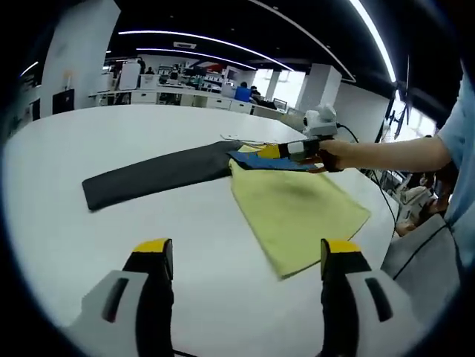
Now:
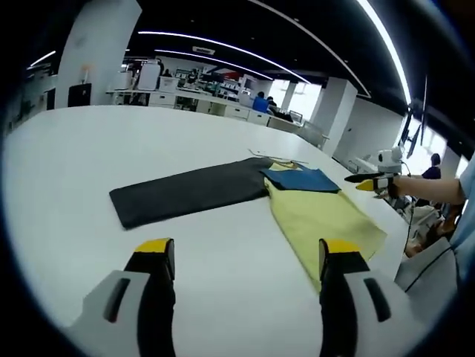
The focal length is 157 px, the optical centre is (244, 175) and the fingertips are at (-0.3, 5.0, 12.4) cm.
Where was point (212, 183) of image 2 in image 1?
[175, 166]
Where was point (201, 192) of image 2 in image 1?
[164, 174]
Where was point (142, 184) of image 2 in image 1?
[112, 171]
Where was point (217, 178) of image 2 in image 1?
[182, 161]
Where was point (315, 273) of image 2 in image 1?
[275, 254]
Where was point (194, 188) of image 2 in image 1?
[158, 172]
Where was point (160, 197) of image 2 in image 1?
[125, 182]
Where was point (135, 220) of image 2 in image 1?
[100, 202]
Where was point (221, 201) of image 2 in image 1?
[181, 181]
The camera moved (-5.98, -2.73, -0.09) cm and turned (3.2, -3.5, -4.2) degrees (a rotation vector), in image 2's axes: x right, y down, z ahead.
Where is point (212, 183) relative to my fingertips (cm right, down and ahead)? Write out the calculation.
Match in image 1: (175, 166)
Lens distortion: too large to triangulate
Depth by eye ≈ 31.7 cm
Right of the camera = (x − centre x) × depth ÷ focal length = (212 − 244) × 31.7 ÷ 157 = -6.5 cm
Down from the camera = (y − centre y) × depth ÷ focal length = (183 − 175) × 31.7 ÷ 157 = 1.6 cm
From the fingertips = (right, down, depth) − fingertips = (-6.5, 1.6, 31.7) − (-0.3, 5.0, 12.4) = (-6.2, -3.4, 19.3) cm
Is that point where the fingertips would close? no
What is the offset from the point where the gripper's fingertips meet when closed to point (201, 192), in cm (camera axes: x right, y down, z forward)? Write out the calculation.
Match in image 1: (164, 174)
Lens distortion: too large to triangulate
Depth by eye ≈ 28.4 cm
Right of the camera ≈ -8.1 cm
Down from the camera ≈ 3.1 cm
From the fingertips = (right, down, depth) − fingertips = (-8.1, 3.1, 28.4) − (-0.3, 5.0, 12.4) = (-7.8, -1.9, 16.0) cm
Is that point where the fingertips would close? no
